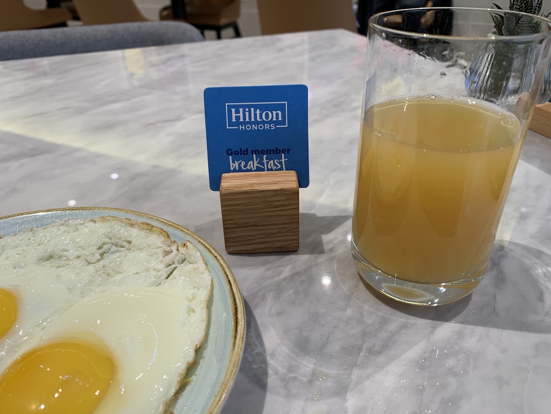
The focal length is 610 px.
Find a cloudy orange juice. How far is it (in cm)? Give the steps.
Pixel: (433, 186)
Edges: (402, 278), (461, 98)
Size in the image = √((461 - 402)² + (278 - 98)²) = 189 px
Real size ≈ 10.0 cm
Depth = focal length · real size / size in the image = 610 · 10.0 / 189 = 32.3 cm
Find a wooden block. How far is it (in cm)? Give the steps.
Pixel: (260, 211)
Edges: (252, 172), (268, 252)
Size in the image = √((268 - 252)² + (252 - 172)²) = 82 px
Real size ≈ 5.0 cm
Depth = focal length · real size / size in the image = 610 · 5.0 / 82 = 37.2 cm
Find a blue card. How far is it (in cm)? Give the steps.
Pixel: (257, 130)
Edges: (206, 132), (306, 128)
Size in the image = √((306 - 206)² + (132 - 128)²) = 100 px
Real size ≈ 6.3 cm
Depth = focal length · real size / size in the image = 610 · 6.3 / 100 = 38.4 cm
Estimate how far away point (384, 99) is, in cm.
32.9
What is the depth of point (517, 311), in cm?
34.2
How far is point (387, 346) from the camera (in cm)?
32.4
